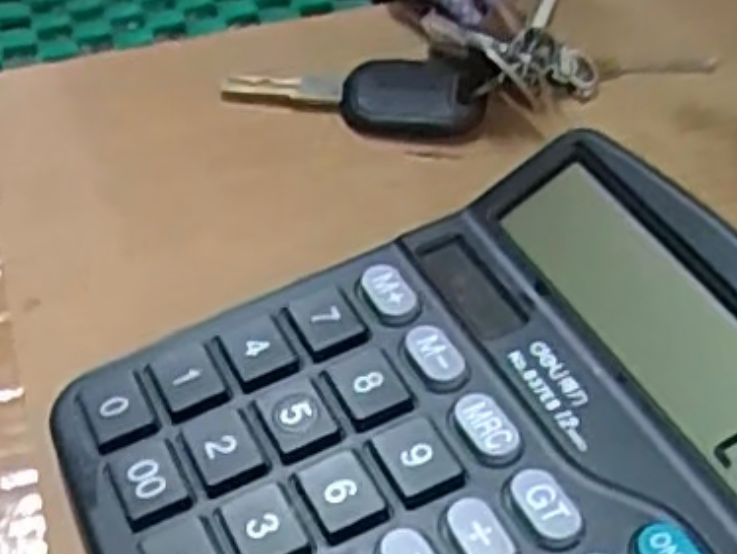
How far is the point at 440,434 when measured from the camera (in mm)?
236

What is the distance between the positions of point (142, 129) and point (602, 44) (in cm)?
14.8

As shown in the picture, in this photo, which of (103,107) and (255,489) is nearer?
(255,489)

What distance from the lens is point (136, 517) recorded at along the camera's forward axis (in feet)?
0.747

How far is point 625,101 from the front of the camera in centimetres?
36.3

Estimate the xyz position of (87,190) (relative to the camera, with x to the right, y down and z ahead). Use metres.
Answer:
(-0.080, -0.025, 0.325)

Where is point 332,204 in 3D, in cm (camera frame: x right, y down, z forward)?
(-1.0, -2.0, 32.5)

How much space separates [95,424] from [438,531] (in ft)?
0.255

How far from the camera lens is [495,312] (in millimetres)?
259

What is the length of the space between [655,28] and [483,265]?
0.156 metres

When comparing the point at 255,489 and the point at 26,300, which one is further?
the point at 26,300

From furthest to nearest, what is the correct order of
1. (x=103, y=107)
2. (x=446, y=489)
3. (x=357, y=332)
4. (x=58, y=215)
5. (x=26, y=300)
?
(x=103, y=107)
(x=58, y=215)
(x=26, y=300)
(x=357, y=332)
(x=446, y=489)

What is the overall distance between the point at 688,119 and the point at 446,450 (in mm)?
168

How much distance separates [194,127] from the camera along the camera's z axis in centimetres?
34.5

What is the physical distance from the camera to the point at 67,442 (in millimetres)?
245

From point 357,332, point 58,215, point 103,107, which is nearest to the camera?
point 357,332

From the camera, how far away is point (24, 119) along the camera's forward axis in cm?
34.5

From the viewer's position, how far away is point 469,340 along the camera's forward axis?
0.253 m

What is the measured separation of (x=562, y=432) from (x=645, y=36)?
0.622 ft

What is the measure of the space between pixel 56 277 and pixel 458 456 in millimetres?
125

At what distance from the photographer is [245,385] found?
24.9cm

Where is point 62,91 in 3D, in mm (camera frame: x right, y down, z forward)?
(-95, -58, 354)
